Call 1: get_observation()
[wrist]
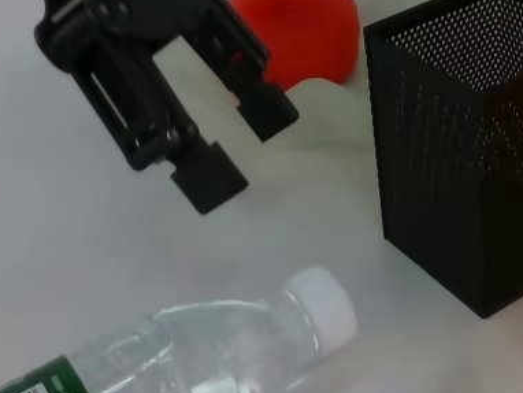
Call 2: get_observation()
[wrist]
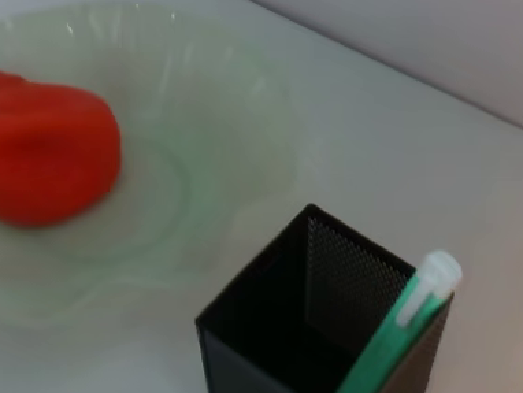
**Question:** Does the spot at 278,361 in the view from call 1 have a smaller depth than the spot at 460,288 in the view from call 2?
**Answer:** Yes.

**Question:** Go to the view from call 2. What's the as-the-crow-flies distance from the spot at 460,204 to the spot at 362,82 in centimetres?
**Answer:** 11.5 cm.

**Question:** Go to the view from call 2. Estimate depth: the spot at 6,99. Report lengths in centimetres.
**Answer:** 45.1 cm.

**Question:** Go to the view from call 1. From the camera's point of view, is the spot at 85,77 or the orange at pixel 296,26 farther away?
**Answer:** The orange at pixel 296,26.

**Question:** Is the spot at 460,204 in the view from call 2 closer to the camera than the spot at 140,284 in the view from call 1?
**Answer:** No.

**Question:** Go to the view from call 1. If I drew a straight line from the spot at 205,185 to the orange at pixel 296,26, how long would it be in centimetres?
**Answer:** 20.3 cm.

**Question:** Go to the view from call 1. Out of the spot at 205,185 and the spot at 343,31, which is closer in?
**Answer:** The spot at 205,185.

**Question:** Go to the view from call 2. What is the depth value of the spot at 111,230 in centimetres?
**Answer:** 47.2 cm.

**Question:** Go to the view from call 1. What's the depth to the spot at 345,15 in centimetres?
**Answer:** 48.8 cm.

